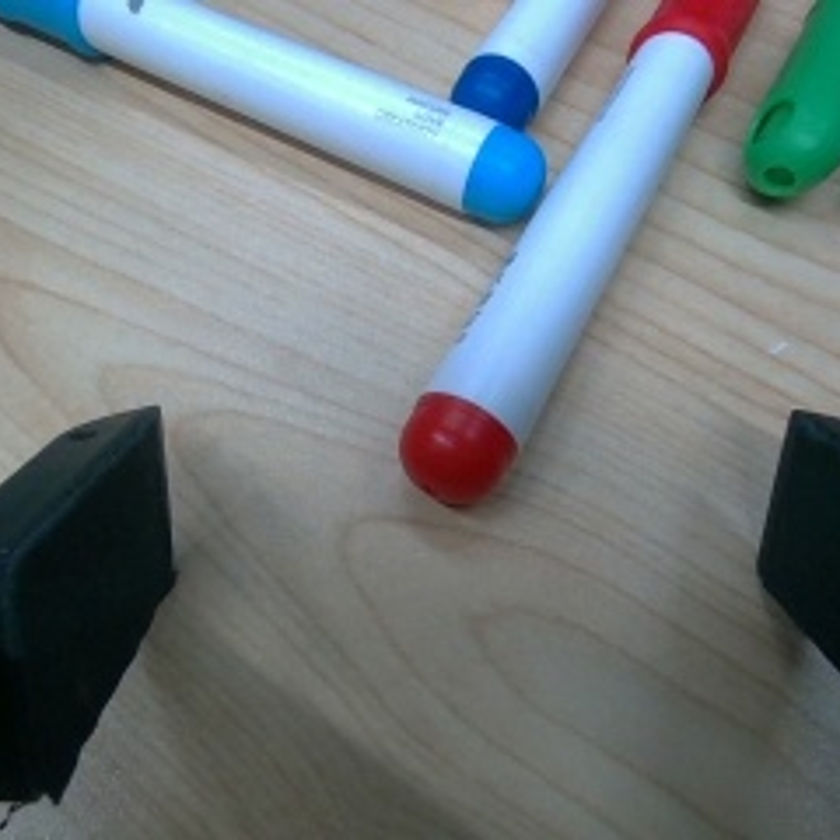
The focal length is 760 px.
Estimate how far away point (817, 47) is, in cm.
12.8
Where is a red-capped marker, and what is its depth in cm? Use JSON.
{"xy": [561, 285], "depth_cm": 10.8}
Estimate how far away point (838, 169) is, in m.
0.135
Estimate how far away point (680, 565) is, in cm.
10.2
